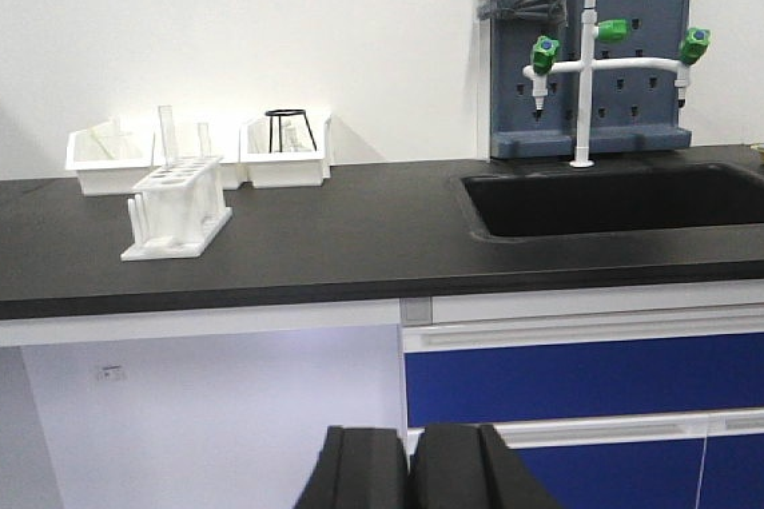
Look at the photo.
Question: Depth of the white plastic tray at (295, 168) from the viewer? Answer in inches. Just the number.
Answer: 49.0

